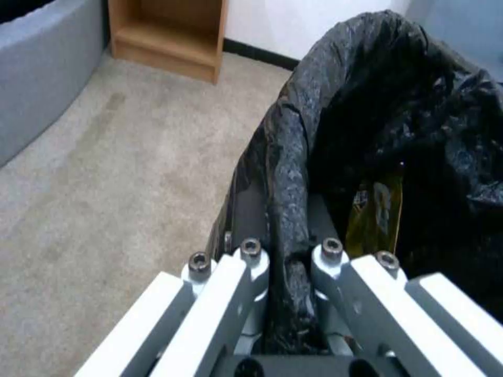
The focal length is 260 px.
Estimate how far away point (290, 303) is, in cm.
8.3
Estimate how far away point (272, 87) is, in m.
1.143
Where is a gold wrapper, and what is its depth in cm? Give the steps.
Position in the image: (375, 209)
Endpoints: (352, 206), (400, 213)
Apparent size = sqrt((400 - 352)^2 + (213 - 206)^2) = 49 px
Actual size: about 3.9 cm
Distance from the camera = focal length * actual size / apparent size = 260 * 3.9 / 49 = 20.7 cm
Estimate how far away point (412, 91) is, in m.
0.170
